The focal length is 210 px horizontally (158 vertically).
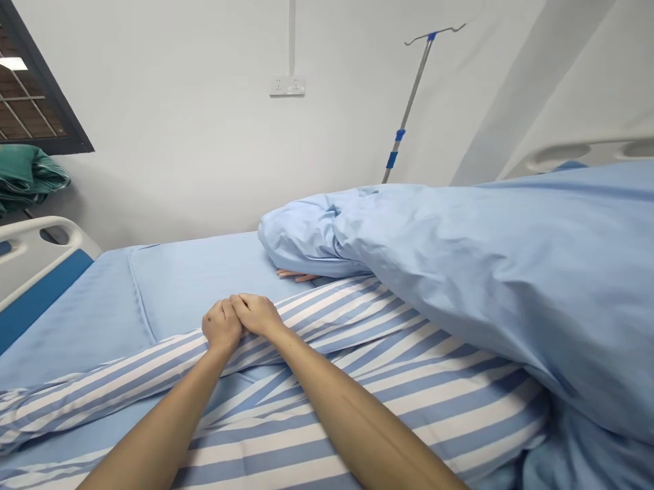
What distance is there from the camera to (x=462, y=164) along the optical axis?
4.287 ft

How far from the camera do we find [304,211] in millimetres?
548

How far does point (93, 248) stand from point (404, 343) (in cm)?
112.6

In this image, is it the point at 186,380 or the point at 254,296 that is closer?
the point at 186,380

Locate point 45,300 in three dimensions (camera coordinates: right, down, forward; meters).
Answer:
(-0.770, 0.211, 0.377)

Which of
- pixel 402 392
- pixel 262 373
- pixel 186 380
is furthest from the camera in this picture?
pixel 262 373

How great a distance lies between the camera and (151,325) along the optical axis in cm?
40.5

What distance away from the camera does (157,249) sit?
27.27 inches

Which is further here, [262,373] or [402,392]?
[262,373]

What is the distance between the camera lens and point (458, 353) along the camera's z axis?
38.4 centimetres

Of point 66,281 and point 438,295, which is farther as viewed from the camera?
point 66,281

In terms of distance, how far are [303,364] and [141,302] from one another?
19.66 inches

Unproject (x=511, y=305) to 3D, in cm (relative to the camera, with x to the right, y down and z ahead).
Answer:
(17.3, 7.9, 28.1)

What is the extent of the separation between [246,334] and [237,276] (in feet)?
1.00

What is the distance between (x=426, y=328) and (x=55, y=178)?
153.5cm

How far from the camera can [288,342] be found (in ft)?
0.98

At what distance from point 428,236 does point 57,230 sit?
1.66 meters

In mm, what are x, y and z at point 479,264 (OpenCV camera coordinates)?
(162, 28, 307)

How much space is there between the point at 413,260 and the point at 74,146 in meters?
1.48

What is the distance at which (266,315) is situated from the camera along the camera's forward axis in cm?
32.9

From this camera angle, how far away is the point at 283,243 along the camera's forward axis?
545 millimetres

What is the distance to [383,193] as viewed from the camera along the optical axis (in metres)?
0.49

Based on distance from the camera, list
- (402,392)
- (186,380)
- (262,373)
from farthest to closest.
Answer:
(262,373)
(402,392)
(186,380)
